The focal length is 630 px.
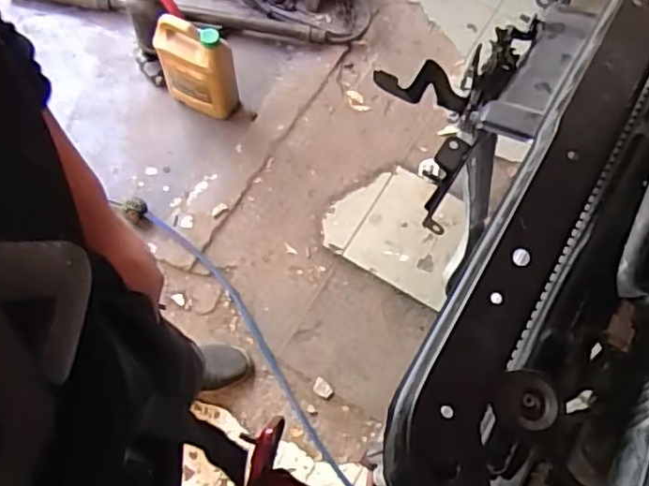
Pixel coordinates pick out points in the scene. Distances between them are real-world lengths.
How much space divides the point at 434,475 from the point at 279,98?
142.3 cm

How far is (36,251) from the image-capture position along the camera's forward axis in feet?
0.865

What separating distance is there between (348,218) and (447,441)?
1.207m

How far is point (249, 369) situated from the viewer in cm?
150.4

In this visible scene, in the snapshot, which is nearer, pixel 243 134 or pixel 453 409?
pixel 453 409

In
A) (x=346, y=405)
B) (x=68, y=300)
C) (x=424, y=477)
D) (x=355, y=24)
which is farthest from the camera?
(x=355, y=24)

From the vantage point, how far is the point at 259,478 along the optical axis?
0.625 metres

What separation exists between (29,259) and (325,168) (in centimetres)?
143.4

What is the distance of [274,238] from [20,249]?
1339 mm

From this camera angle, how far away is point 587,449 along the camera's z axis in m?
0.764

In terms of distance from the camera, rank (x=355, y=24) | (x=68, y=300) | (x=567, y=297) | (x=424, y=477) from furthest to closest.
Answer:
(x=355, y=24), (x=567, y=297), (x=424, y=477), (x=68, y=300)

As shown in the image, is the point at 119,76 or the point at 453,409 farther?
the point at 119,76

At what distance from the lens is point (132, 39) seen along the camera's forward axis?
5.765 feet

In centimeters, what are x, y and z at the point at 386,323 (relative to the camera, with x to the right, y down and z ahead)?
(15.0, 19.4, 151.5)

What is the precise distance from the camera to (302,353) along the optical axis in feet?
4.961

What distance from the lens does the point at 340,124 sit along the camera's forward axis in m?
1.712

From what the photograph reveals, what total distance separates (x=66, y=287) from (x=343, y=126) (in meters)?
1.483

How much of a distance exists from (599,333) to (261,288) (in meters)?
1.086

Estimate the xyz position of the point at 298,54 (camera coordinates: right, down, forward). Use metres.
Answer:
(-0.071, -0.526, 1.768)

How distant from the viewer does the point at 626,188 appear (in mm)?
557

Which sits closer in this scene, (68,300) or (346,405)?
(68,300)

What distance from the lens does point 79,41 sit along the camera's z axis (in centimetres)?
176.3

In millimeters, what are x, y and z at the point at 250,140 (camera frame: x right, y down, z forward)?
(-195, -271, 1681)
